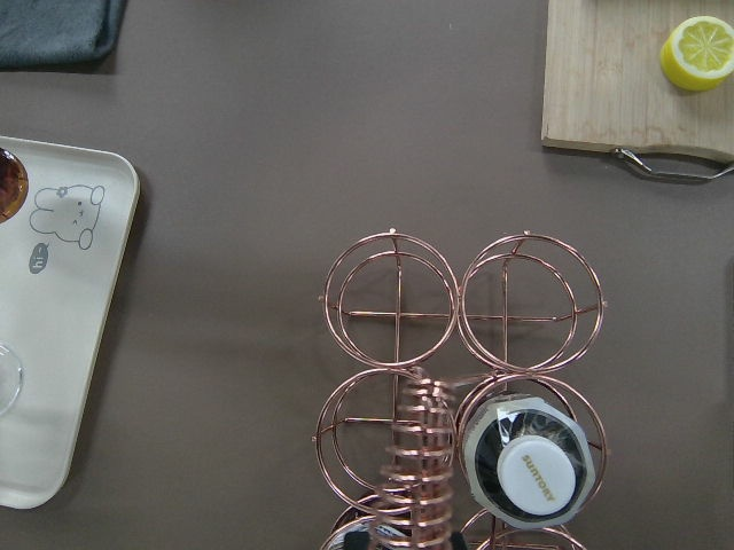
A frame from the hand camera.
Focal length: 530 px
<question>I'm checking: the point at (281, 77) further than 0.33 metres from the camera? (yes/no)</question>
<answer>Yes</answer>
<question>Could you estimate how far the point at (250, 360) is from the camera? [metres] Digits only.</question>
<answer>0.451</answer>
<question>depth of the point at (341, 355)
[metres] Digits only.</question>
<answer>0.449</answer>
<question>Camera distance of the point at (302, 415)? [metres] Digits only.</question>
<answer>0.441</answer>
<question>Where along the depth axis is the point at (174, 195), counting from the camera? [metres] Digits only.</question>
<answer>0.479</answer>
